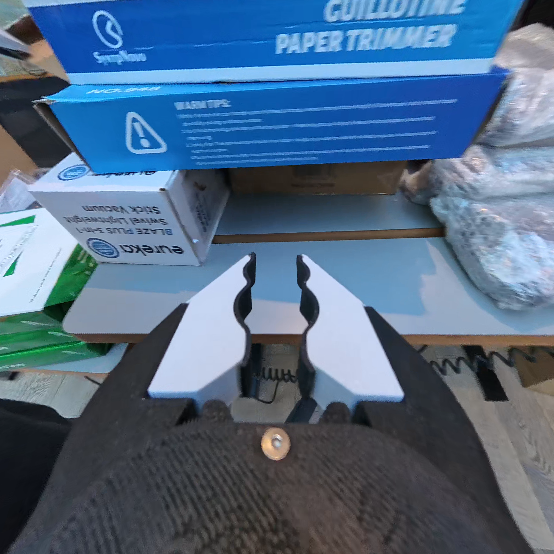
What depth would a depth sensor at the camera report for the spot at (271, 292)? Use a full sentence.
The spot at (271, 292) is at a depth of 0.326 metres.

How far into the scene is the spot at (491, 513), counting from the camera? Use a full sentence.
The depth of the spot at (491, 513) is 0.044 metres.

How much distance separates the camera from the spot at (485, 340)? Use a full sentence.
The estimated depth of the spot at (485, 340) from the camera is 0.276 metres.

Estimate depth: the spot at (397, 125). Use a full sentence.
The camera is separated from the spot at (397, 125) by 0.240 metres.

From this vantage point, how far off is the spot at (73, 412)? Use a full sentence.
From where the picture was taken, the spot at (73, 412) is about 1.101 metres away.

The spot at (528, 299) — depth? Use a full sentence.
Along the camera's viewing axis, the spot at (528, 299) is 0.253 metres out.

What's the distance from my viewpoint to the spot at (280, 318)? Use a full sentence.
The range from the camera to the spot at (280, 318) is 0.302 metres.

